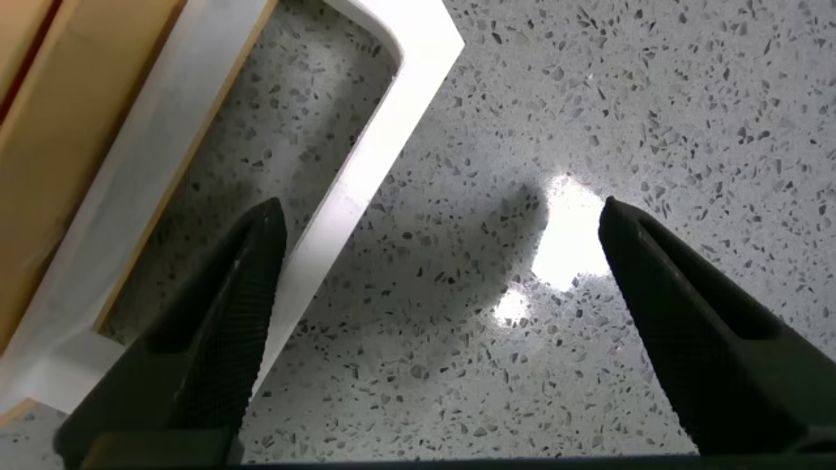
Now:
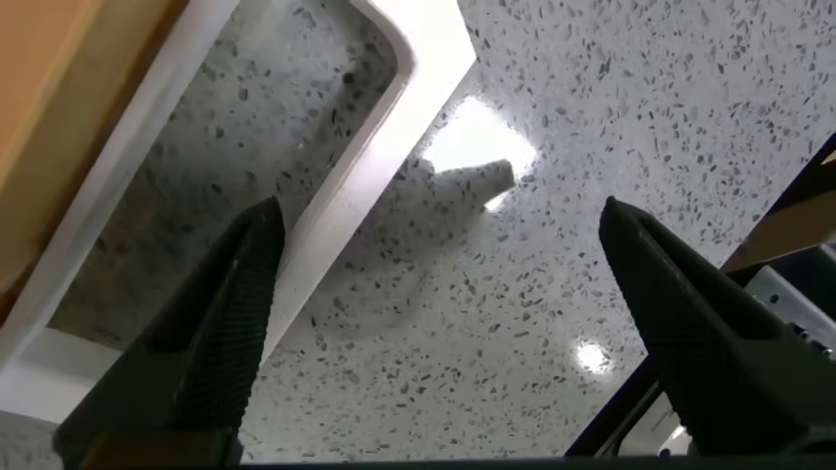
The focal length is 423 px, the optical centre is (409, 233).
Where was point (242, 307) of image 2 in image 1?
on the gripper
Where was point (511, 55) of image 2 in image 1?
[792, 263]
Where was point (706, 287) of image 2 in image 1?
on the gripper
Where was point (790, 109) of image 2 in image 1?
out of view
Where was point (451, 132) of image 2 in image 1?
hidden
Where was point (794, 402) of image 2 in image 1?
on the gripper
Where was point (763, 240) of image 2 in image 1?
out of view
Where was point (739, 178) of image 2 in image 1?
out of view
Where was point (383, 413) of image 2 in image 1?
out of view
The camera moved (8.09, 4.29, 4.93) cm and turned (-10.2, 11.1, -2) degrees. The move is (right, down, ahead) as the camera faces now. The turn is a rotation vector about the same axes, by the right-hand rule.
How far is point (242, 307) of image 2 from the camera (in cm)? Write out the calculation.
Same point in image 1: it moves with the camera, so can't triangulate
Depth by eye ≈ 8.9 cm
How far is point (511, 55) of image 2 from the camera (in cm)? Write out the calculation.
Same point in image 1: (792, 263)
Lens distortion: small
Without the rotation = (792, 263) rotated by (10.2, -11.1, 2) degrees = (664, 199)
Shift in x = 664 - 511 = 153 px
Pixels from centre = 664 - 409 = 255 px
Depth = (focal length × move right - pixels from centre × move ahead) / shift = (423 × 8.09 - 255 × 4.93) / 153 = (3422.07 - 1257.15) / 153 = 2164.92 / 153 = 14.1 cm
